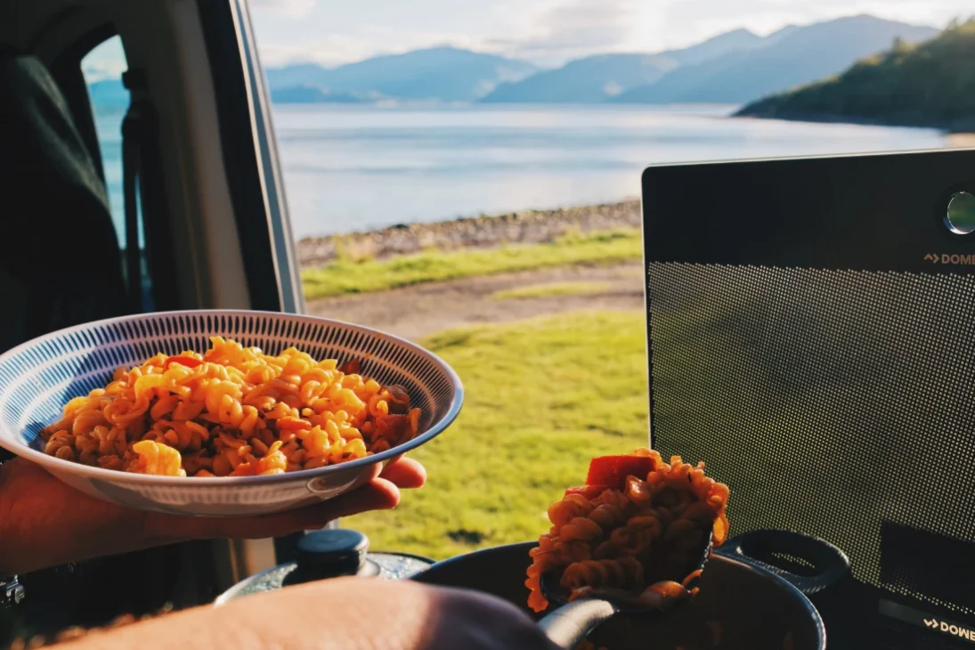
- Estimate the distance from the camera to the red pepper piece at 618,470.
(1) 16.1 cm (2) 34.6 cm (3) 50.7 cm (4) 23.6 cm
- 3
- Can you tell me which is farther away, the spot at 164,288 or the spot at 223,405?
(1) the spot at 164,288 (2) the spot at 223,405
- 1
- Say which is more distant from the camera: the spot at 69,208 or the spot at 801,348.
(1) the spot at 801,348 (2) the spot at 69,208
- 2
